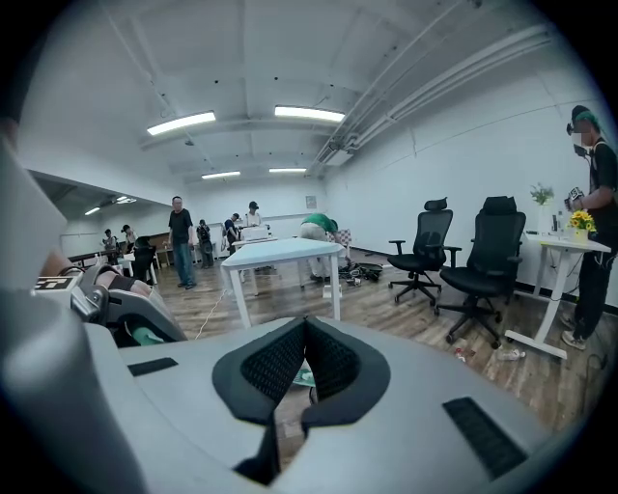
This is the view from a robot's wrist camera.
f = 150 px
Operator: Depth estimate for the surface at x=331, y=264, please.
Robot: That's 43 in.
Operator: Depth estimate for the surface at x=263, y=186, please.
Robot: That's 219 in.
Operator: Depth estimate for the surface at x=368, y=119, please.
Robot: That's 102 in.
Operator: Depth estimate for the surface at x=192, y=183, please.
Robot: That's 185 in.
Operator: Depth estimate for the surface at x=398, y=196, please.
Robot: That's 109 in.
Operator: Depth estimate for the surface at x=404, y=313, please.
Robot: That's 47 in.
